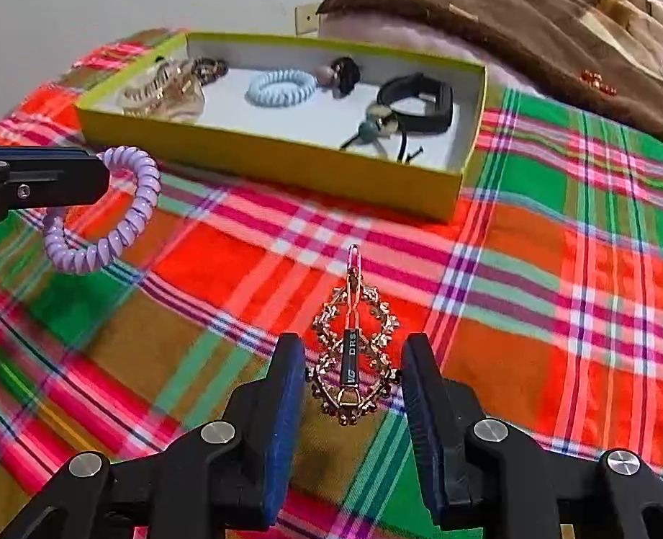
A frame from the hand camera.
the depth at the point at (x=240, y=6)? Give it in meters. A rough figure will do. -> about 1.01 m
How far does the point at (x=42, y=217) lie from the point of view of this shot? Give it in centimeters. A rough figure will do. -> about 24 cm
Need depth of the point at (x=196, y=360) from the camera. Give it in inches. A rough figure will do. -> about 7 in
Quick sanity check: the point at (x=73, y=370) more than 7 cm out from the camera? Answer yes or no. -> yes
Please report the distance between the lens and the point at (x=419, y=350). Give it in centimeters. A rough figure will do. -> about 11 cm
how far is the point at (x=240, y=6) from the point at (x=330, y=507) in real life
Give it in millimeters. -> about 1190 mm
